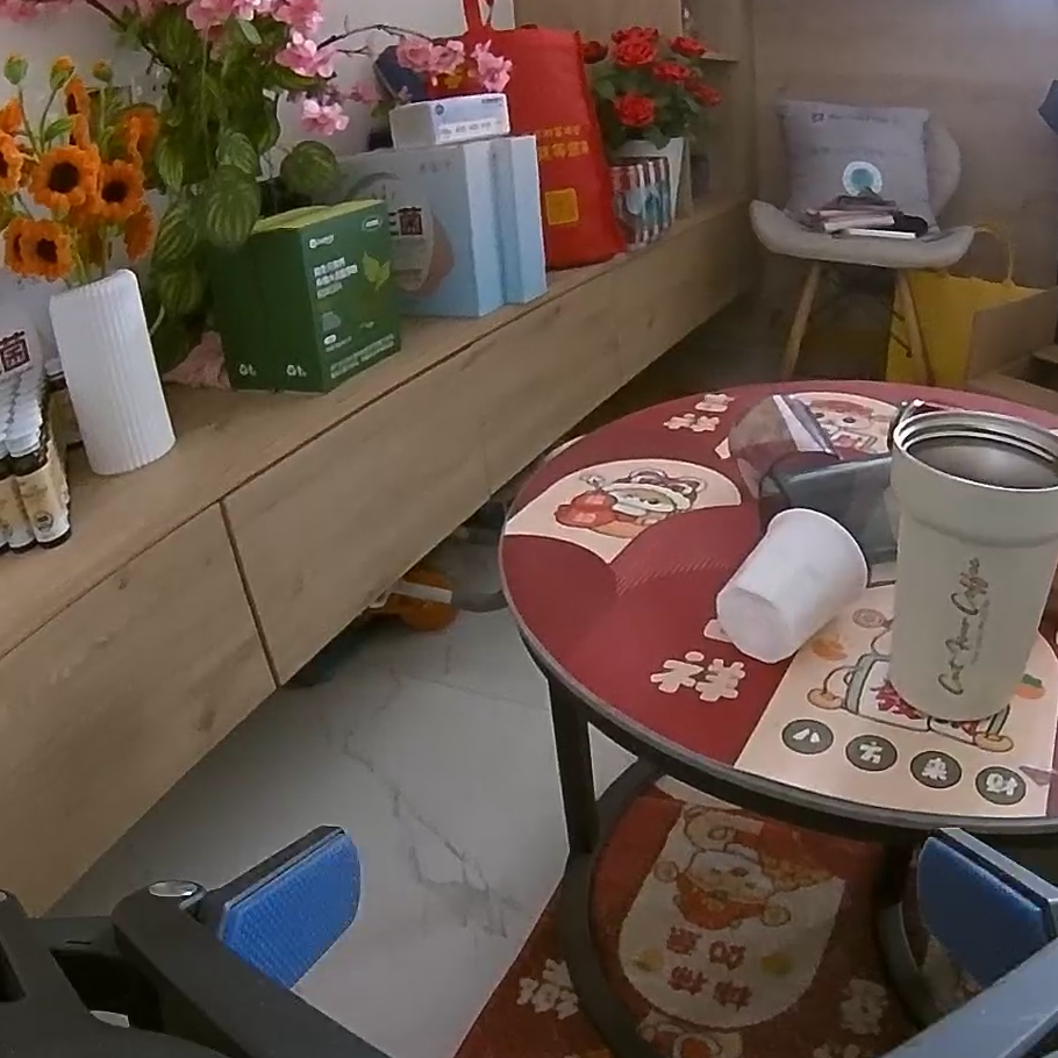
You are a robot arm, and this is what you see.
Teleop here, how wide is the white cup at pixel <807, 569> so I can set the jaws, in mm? 55 mm.
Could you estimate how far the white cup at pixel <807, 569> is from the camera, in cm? 45.3 cm.
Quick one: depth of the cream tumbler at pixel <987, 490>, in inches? 13.2 in.
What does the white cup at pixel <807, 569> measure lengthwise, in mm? 88 mm.
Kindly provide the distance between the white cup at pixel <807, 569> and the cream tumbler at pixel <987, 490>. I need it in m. 0.132 m.
